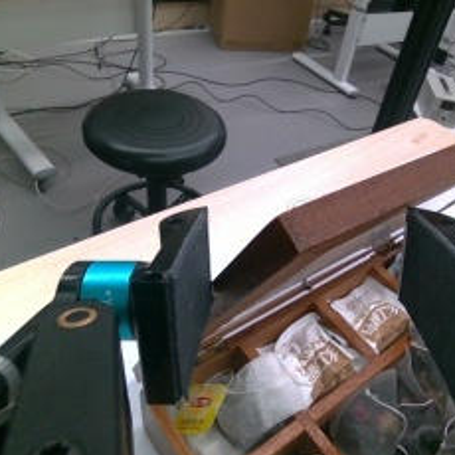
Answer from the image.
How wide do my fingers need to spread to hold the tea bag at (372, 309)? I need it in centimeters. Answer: Approx. 4.3 cm
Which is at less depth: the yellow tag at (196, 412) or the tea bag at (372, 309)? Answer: The yellow tag
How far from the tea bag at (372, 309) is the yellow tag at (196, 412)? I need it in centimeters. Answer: Approx. 13.9 cm
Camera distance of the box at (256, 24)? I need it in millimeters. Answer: Approx. 2276 mm
